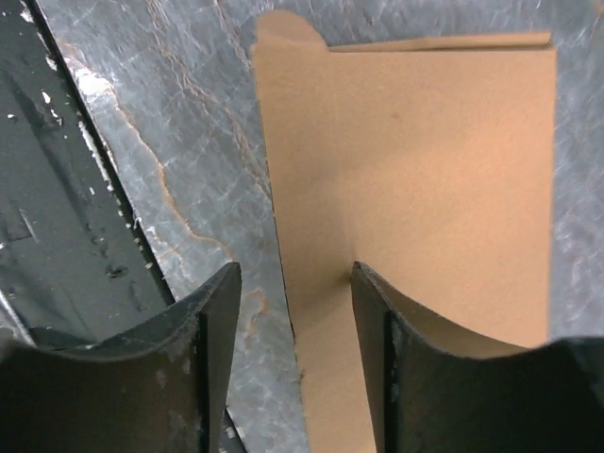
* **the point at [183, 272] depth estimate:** 18.4 centimeters.
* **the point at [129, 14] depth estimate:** 15.9 centimeters.
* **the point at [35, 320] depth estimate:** 16.7 centimeters.
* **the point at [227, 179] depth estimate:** 18.2 centimeters.
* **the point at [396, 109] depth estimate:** 19.6 centimeters.
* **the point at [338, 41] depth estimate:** 18.6 centimeters.
